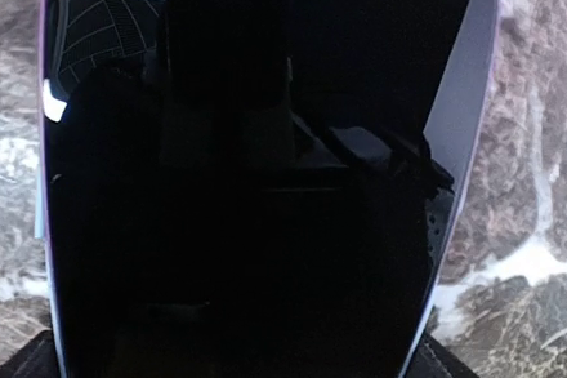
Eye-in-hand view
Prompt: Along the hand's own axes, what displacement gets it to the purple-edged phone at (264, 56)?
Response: right by 0.006m, then up by 0.067m, then forward by 0.011m

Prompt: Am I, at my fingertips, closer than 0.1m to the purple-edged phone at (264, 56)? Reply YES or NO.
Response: YES

